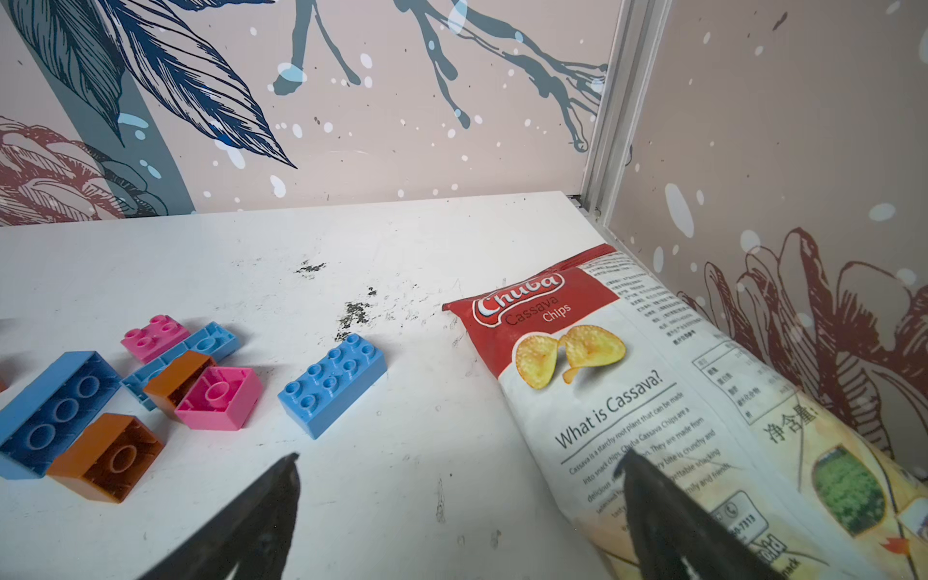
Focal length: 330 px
**Question:** Would pushing the blue brick at pixel (x=320, y=395) toward the brown brick at pixel (x=108, y=460) send it rightward in this image?
**Answer:** no

**Question:** Seen from the camera, does reaching the brown brick at pixel (x=108, y=460) from its left put the hand between the blue brick at pixel (x=320, y=395) and the brown brick at pixel (x=108, y=460)?
**Answer:** no

